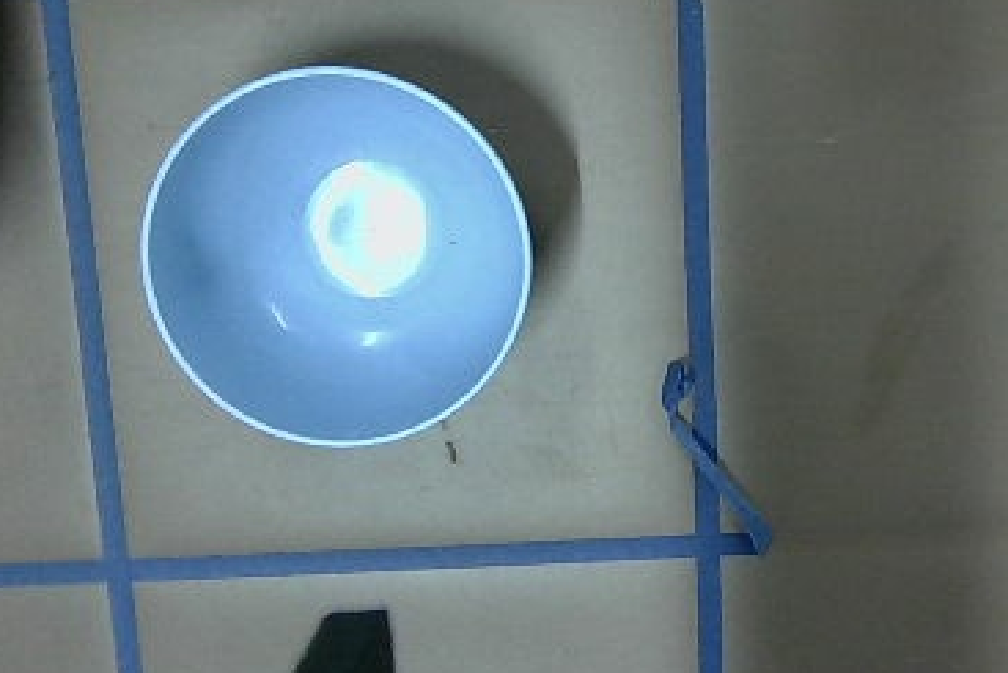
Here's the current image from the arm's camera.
<question>Can you estimate how wide the blue bowl at x=333, y=256 actually is? Report lengths in millimeters. Say it as you would aloud.</question>
<answer>One hundred thirty-nine millimetres.</answer>
<question>Estimate depth: the blue bowl at x=333, y=256. Report lengths in millimeters. Say it as you would aloud.</question>
<answer>Four hundred ninety-seven millimetres.</answer>
